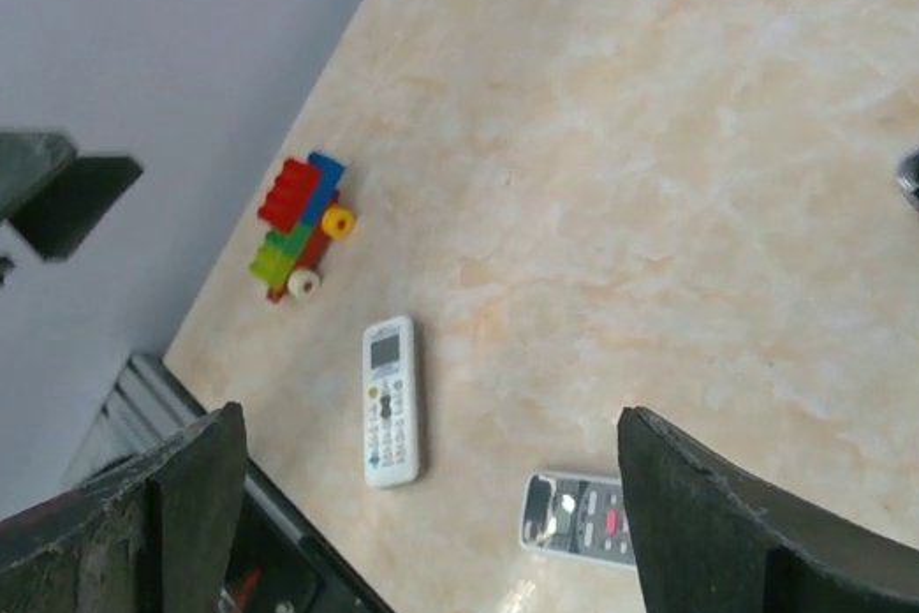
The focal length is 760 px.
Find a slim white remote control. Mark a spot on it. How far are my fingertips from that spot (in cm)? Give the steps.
Where the fingertips would meet: pixel (430, 422), depth ≈ 14.9 cm
Slim white remote control: pixel (391, 372), depth ≈ 59.0 cm
Ahead = object depth − fingertip depth = 59.0 − 14.9 = 44.1 cm
Right of the fingertips ≈ -4.2 cm
Down from the fingertips ≈ 2.2 cm
Distance = √(ahead² + right² + down²) = √(44.1² + (-4.2)² + 2.2²) = 44.4 cm
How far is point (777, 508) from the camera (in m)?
0.095
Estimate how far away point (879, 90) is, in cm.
45.7
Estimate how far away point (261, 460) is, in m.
0.681
